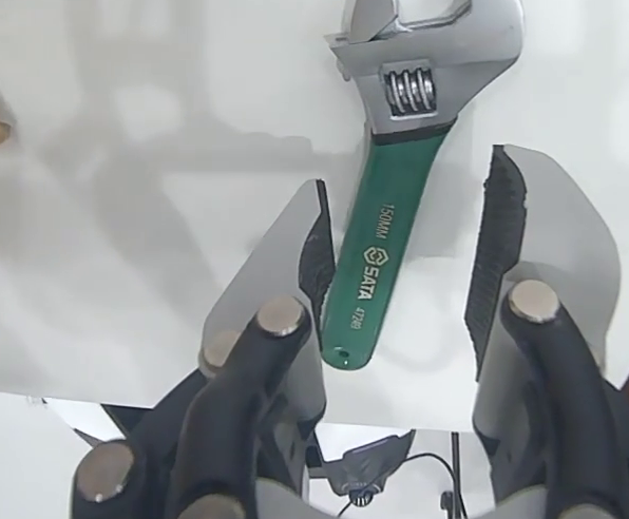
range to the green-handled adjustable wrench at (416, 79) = 11.1 centimetres
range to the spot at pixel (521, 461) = 7.4 centimetres
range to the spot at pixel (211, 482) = 7.0 centimetres
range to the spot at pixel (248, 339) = 8.9 centimetres
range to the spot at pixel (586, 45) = 10.4 centimetres
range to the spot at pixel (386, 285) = 16.2 centimetres
